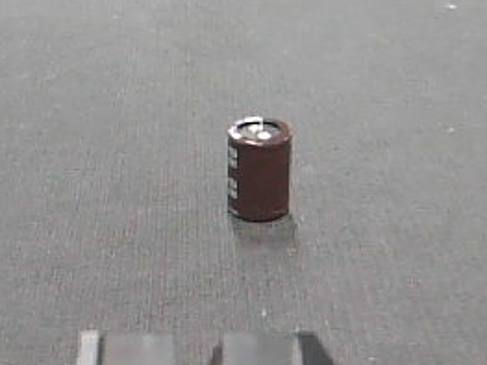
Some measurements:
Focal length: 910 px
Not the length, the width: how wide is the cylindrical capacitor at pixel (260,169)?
2.9 cm

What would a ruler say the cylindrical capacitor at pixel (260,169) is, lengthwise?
5.1 cm

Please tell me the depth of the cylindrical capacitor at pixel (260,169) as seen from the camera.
42.4 cm

